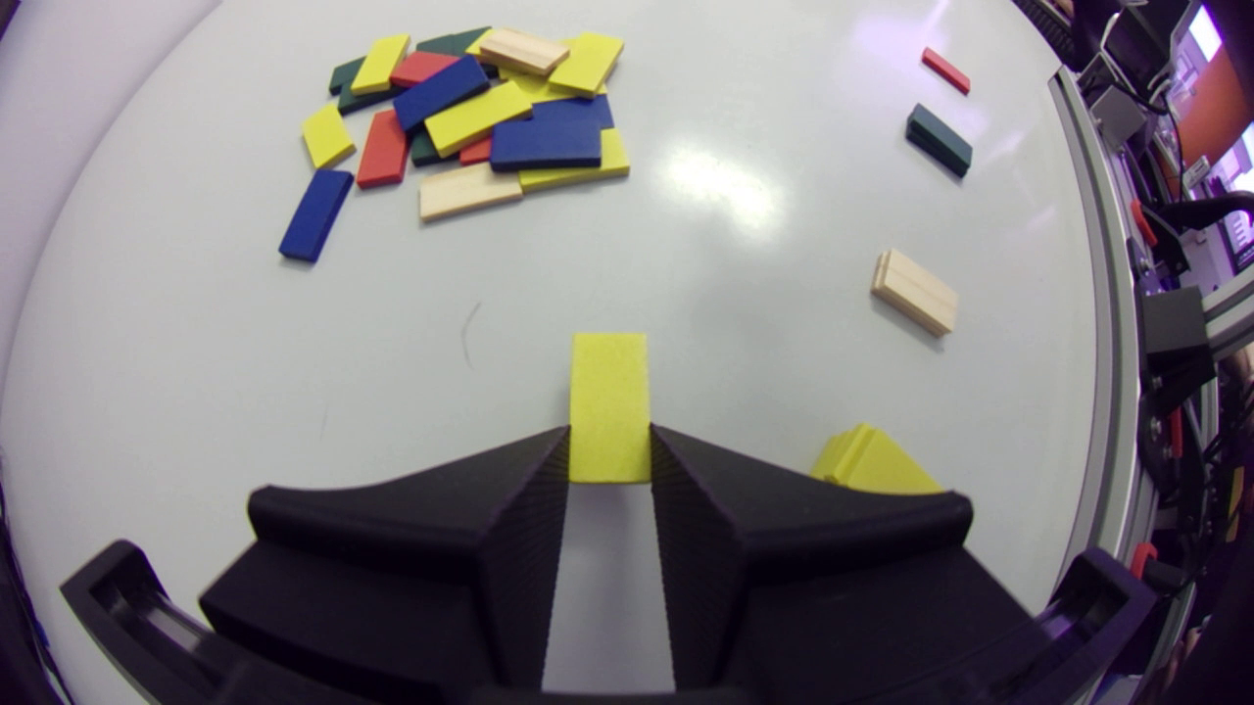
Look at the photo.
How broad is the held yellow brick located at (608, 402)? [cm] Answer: Approx. 2.4 cm
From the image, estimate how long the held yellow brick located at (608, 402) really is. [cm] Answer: Approx. 4.6 cm
